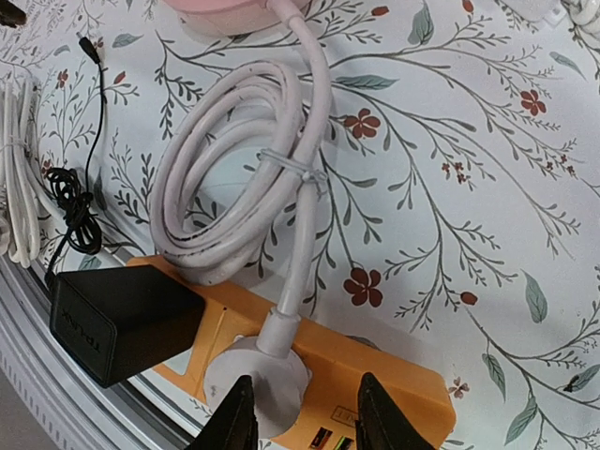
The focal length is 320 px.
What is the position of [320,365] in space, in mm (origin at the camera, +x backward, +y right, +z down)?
(-109, 7, 52)

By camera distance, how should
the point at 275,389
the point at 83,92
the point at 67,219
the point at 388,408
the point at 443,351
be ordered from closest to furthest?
the point at 388,408 → the point at 275,389 → the point at 443,351 → the point at 67,219 → the point at 83,92

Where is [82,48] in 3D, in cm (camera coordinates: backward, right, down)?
(-18.7, -17.5, -14.0)

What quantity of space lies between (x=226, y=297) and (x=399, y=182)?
0.293ft

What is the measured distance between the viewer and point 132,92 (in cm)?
17.3

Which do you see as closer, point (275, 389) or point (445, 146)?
point (275, 389)

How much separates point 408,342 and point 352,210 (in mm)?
65

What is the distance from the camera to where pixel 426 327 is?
0.428 ft

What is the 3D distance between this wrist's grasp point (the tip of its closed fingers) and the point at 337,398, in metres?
0.024

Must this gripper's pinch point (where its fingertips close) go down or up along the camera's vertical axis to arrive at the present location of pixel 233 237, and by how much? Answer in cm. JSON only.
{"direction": "up", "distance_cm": 4.8}

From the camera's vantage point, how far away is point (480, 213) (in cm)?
12.7

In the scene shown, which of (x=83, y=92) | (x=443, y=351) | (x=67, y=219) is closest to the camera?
(x=443, y=351)

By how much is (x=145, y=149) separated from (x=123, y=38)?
0.324 feet

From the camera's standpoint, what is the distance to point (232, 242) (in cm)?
10.6

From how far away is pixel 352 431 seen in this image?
0.107 metres

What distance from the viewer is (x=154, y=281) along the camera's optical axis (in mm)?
114

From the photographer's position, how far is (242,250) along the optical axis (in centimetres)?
11.0

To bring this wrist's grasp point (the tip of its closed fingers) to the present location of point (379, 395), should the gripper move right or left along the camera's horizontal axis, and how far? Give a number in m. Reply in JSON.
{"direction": "right", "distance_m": 0.020}

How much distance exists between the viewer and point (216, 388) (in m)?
0.099

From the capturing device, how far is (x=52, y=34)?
0.209 meters

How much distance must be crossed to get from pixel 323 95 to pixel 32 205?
228 mm

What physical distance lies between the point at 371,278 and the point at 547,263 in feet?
0.281

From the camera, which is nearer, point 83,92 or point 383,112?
point 383,112

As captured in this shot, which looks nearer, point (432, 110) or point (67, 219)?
point (432, 110)

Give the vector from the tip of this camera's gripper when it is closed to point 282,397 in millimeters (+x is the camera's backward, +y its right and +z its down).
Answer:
(-1, -7, 5)

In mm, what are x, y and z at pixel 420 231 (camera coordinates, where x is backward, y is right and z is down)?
(-133, 52, 3)

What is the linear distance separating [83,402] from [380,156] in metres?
0.268
